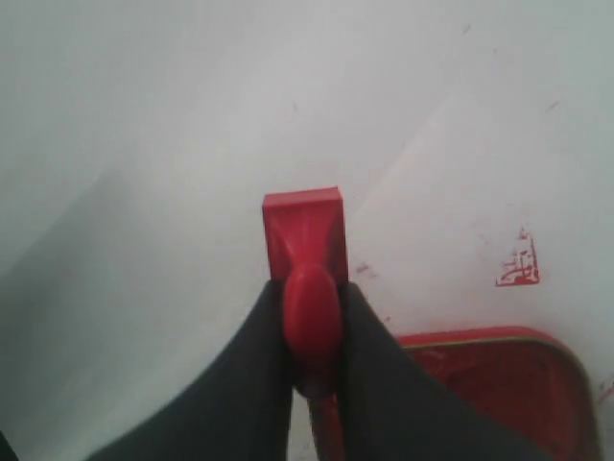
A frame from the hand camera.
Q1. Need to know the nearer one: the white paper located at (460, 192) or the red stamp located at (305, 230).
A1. The nearer one is the red stamp.

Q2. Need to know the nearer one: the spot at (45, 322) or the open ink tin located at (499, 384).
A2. The nearer one is the open ink tin located at (499, 384).

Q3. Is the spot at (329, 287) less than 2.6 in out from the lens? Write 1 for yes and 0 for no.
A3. 0

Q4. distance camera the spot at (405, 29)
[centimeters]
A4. It's roughly 24.7 cm from the lens.

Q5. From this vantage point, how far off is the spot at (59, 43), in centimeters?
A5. Looks like 32.1 cm.

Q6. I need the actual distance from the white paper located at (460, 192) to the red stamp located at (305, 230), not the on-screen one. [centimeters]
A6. approx 15.0 cm

